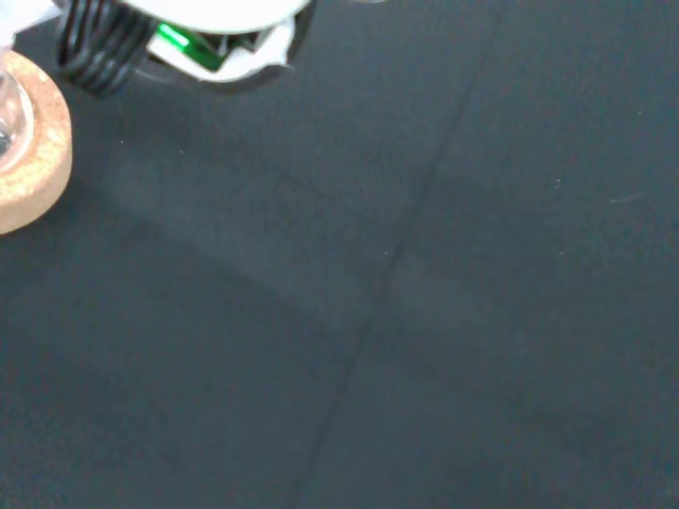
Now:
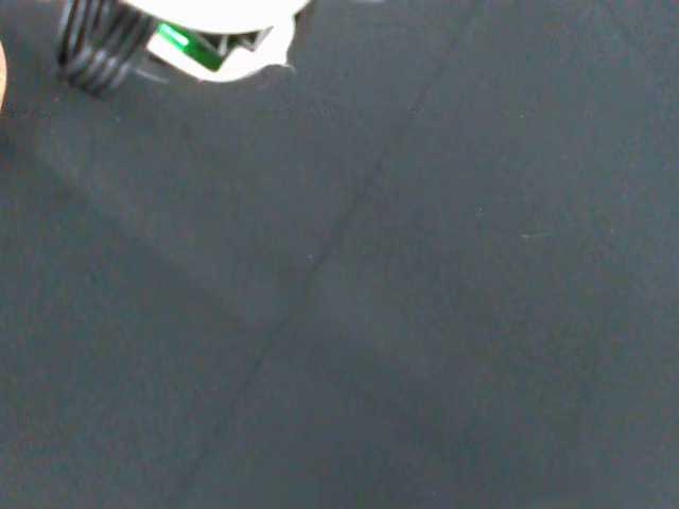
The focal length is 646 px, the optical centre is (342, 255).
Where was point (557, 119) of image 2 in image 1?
[625, 77]
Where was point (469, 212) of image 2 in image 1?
[546, 186]
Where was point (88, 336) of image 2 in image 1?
[181, 358]
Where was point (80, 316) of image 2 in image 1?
[170, 340]
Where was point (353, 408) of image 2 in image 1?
[456, 401]
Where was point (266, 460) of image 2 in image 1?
[374, 463]
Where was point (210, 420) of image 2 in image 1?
[310, 427]
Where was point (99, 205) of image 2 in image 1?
[173, 233]
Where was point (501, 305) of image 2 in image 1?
[599, 277]
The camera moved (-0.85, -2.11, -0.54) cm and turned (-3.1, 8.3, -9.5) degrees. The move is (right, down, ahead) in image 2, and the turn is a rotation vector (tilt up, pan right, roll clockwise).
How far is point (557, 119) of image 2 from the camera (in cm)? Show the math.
In image 1: (625, 77)
Lens distortion: small
Corrected for the turn = (625, 77) rotated by (3.1, -8.3, 9.5) degrees = (550, 90)
Shift in y = 90 - 119 = -29 px
Pixels from centre = 90 - 255 = -165 px
Depth = (focal length · move down - pixels from centre · move ahead) / shift = (646 · (-2.11) - (-165) · (-0.54)) / (-29) = (-1363.06 - 89.1) / (-29) = -1452.16 / (-29) = 50.1 cm
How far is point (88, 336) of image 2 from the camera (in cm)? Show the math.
In image 1: (181, 358)
Lens distortion: small
Corrected for the turn = (181, 358) rotated by (3.1, -8.3, 9.5) degrees = (66, 290)
Shift in y = 290 - 336 = -46 px
Pixels from centre = 290 - 255 = 35 px
Depth = (focal length · move down - pixels from centre · move ahead) / shift = (646 · (-2.11) - 35 · (-0.54)) / (-46) = (-1363.06 - (-18.9)) / (-46) = -1344.16 / (-46) = 29.2 cm
